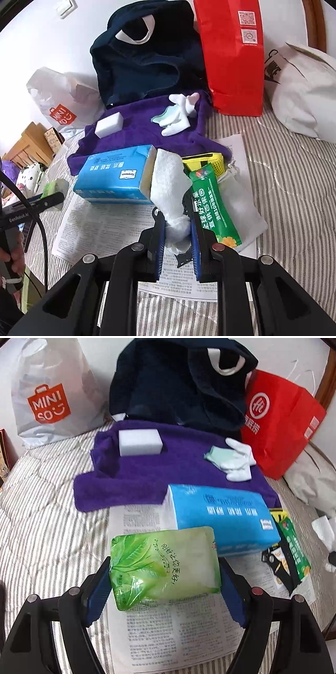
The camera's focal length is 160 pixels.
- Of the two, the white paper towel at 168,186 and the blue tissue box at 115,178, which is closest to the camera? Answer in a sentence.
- Comparing how far the white paper towel at 168,186 and the blue tissue box at 115,178 are from the camera, the nearer is the white paper towel.
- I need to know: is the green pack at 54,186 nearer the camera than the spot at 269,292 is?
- No.
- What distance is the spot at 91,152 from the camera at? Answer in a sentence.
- Seen from the camera, the spot at 91,152 lies at a depth of 16.2 inches.
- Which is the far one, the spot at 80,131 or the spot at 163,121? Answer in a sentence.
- Of the spot at 80,131 and the spot at 163,121, the more distant from the viewpoint is the spot at 80,131.
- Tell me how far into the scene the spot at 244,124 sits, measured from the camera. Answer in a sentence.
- In this image, the depth of the spot at 244,124 is roughly 11.8 inches.
